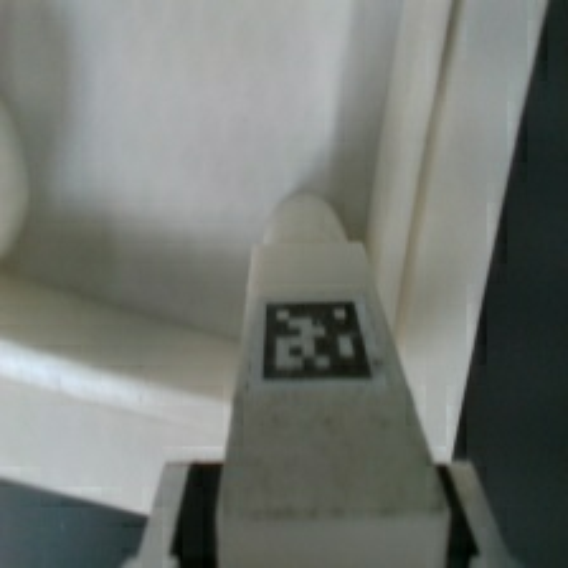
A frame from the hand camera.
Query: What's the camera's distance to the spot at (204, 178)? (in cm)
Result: 13.9 centimeters
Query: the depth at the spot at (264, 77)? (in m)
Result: 0.133 meters
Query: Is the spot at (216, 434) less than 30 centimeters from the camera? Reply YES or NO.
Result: YES
